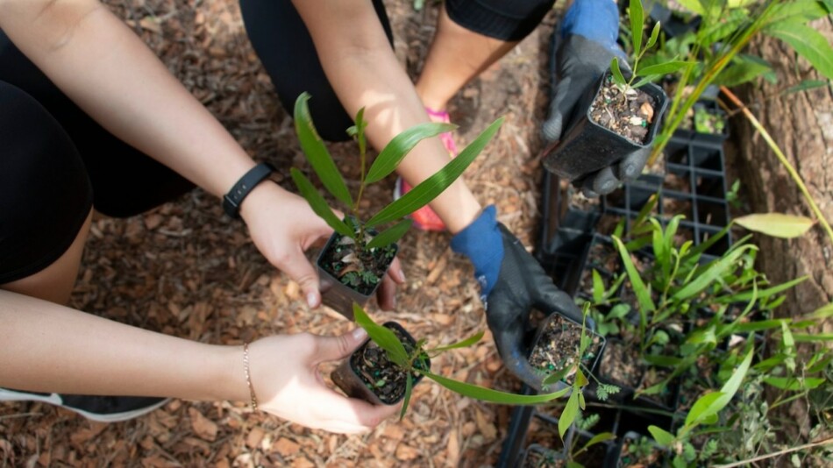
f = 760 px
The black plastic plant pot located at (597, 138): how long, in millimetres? About 134 millimetres
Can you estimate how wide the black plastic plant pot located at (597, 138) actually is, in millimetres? About 66 millimetres
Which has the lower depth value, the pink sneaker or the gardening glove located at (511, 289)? The gardening glove
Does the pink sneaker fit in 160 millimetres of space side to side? Yes
